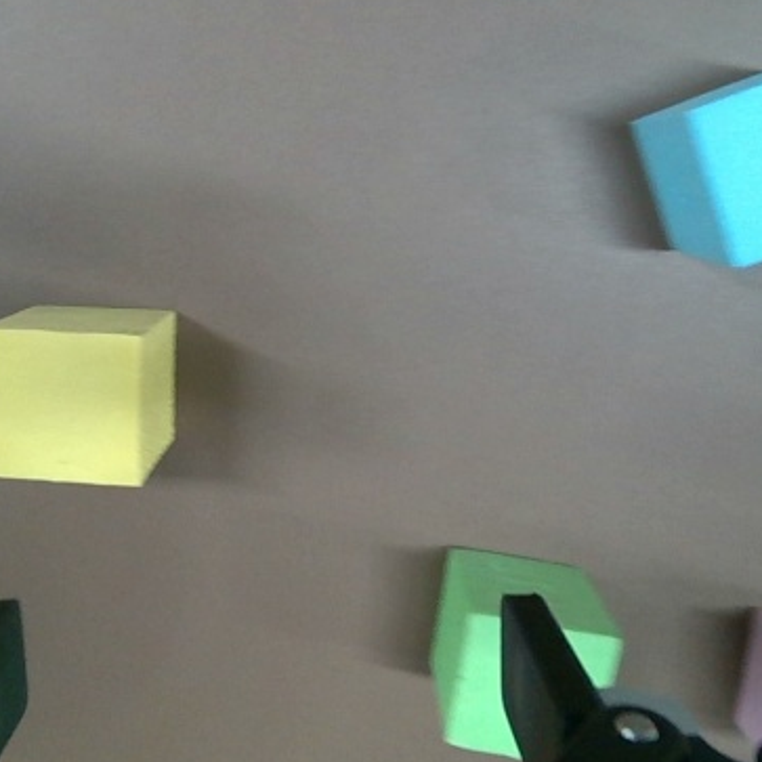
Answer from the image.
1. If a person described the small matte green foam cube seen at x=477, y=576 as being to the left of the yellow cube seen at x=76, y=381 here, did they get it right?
no
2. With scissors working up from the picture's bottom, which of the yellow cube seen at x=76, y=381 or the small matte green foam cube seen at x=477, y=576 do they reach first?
the small matte green foam cube
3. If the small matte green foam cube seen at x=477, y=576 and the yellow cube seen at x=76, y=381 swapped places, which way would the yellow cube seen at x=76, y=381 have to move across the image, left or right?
right
